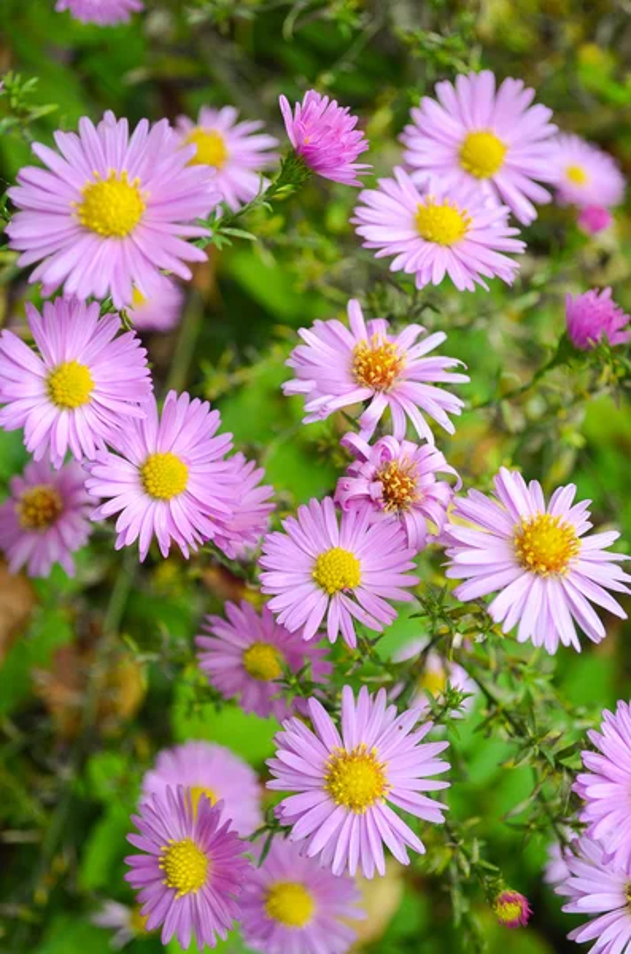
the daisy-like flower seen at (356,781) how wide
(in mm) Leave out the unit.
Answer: 33
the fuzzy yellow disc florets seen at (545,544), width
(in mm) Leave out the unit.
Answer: 11
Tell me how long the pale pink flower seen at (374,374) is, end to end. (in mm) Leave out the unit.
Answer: 32
